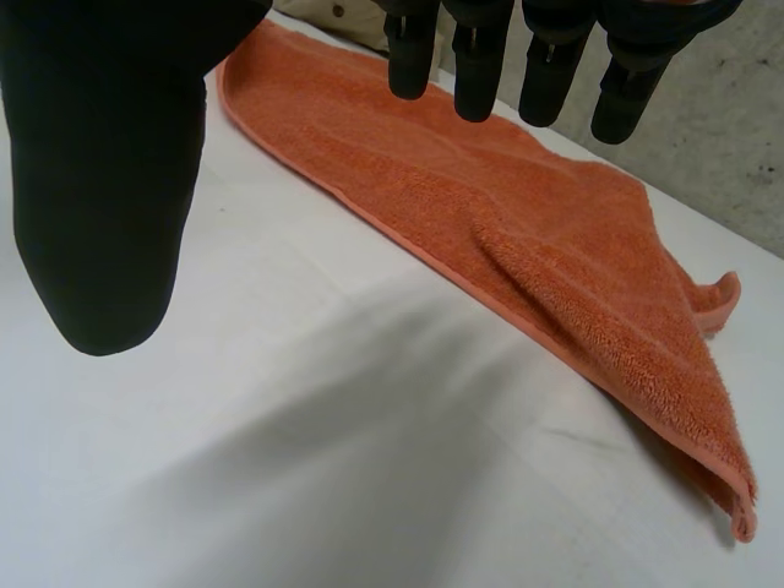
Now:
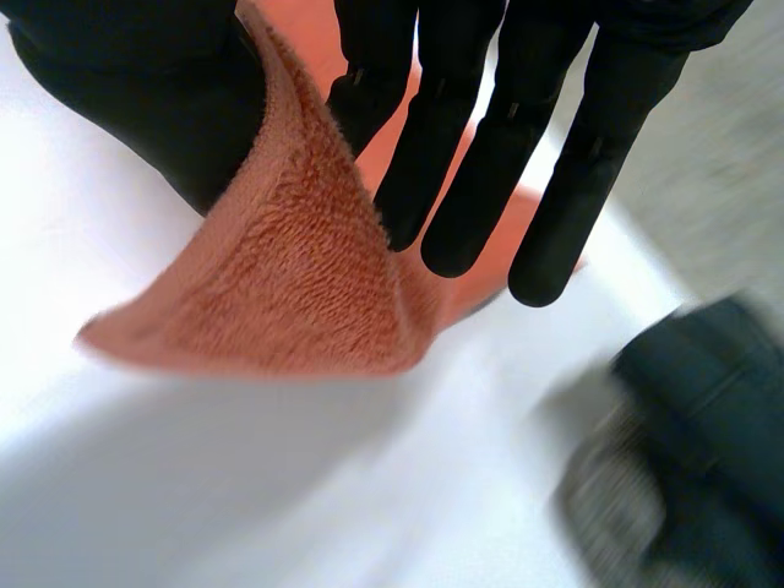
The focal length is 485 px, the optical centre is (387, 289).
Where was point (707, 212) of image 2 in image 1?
out of view
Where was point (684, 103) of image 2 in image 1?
out of view
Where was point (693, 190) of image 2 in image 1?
out of view
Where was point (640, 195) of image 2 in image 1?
out of view
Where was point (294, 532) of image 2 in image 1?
out of view
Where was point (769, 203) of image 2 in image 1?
out of view
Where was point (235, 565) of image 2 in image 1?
out of view
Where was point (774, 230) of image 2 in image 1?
out of view
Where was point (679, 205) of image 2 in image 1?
out of view
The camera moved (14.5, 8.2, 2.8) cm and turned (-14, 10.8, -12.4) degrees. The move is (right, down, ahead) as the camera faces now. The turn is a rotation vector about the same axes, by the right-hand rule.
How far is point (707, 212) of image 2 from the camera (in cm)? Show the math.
Same point in image 1: out of view, so can't triangulate
Estimated depth ≈ 52.7 cm
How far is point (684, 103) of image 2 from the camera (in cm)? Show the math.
Same point in image 1: out of view, so can't triangulate
Estimated depth ≈ 51.1 cm
